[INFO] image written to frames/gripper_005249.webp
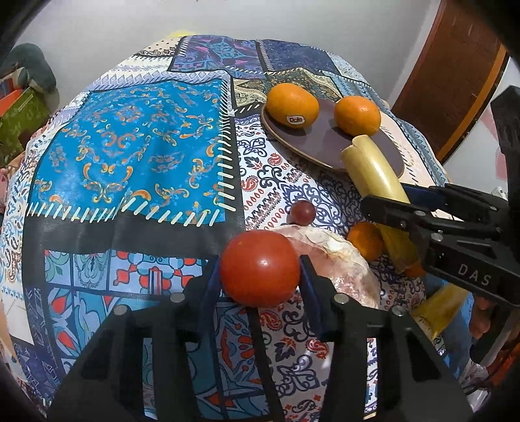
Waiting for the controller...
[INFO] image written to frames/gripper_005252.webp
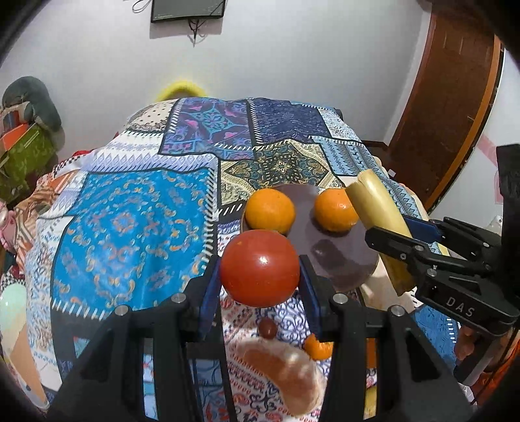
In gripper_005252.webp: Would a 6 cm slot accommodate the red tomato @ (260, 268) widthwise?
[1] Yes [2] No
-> [1] Yes
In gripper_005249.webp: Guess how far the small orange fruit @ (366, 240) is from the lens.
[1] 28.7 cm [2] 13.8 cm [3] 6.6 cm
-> [2] 13.8 cm
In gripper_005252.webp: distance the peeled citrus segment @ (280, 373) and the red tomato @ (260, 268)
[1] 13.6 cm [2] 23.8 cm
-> [1] 13.6 cm
